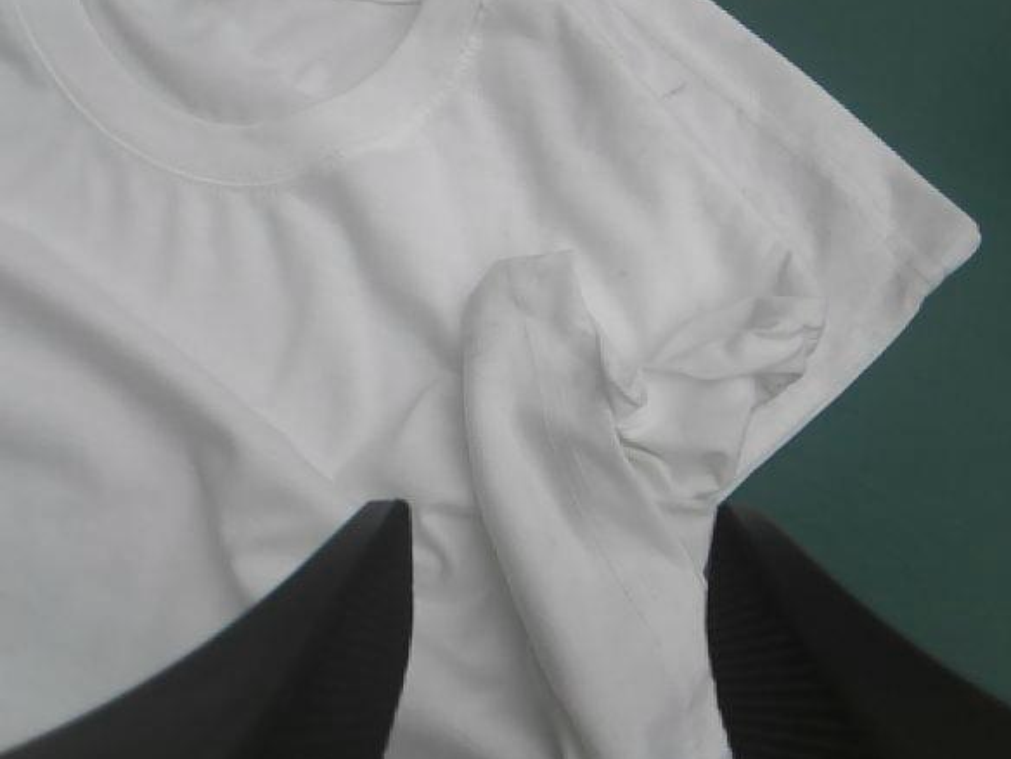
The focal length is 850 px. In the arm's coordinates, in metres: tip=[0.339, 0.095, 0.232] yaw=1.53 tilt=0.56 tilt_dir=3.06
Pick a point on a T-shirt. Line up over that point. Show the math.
T-shirt: at (506, 248)
Where the gripper would land: (539, 534)
Offset right in the picture ≈ -0.013 m
Offset up in the picture ≈ 0.093 m
Picture right, in the arm's axes = (cos(yaw), sin(yaw)) = (cos(1.53), sin(1.53)) = (0.041, 0.999)
Picture up, in the arm's axes = (-sin(yaw), cos(yaw)) = (-0.999, 0.041)
Move = offset right × picture right + offset up × picture up = -0.013 × (0.041, 0.999) + 0.093 × (-0.999, 0.041) = (-0.093, -0.009) m
Target = tip + move = (0.339, 0.095) + (-0.093, -0.009) = (0.246, 0.086) m
Length of the move = √((-0.093)² + (-0.009)²) = 0.093 m
Lined up already (within 0.02 m)? 0.093 ≥ 0.02, so no
